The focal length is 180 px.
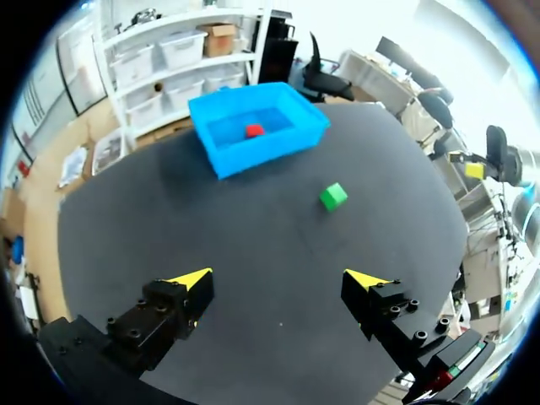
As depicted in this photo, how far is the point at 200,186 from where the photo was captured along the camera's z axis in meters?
0.273

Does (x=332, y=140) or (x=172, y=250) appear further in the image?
(x=332, y=140)

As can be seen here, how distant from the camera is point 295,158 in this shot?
0.337 metres

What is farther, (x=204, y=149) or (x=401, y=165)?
(x=401, y=165)

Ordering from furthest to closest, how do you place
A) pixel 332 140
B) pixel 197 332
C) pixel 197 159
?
1. pixel 332 140
2. pixel 197 159
3. pixel 197 332

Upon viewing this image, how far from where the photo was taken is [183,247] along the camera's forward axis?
0.224 metres

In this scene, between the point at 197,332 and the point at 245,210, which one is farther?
the point at 245,210

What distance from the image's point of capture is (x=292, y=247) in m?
0.257

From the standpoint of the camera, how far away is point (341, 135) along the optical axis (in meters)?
0.410

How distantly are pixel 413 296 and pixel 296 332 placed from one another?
0.263 metres

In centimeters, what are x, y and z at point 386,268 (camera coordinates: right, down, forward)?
(20.0, 11.5, 27.1)

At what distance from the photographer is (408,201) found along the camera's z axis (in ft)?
1.196

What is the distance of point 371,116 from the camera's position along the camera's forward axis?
0.520 m

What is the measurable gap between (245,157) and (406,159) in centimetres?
50.1

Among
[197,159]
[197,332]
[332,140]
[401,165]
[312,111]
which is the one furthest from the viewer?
[401,165]

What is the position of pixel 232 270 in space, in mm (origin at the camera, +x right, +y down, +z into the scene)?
(-61, 87, 226)

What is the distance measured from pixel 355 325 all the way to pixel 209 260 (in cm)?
24.7

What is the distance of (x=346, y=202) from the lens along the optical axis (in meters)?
0.317

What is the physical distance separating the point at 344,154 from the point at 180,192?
0.348m

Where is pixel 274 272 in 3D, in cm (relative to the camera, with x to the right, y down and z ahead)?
(-0.4, 9.1, 23.6)

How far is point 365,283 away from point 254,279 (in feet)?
0.598

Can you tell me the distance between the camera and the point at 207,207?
0.259m

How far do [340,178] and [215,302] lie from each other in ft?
1.018
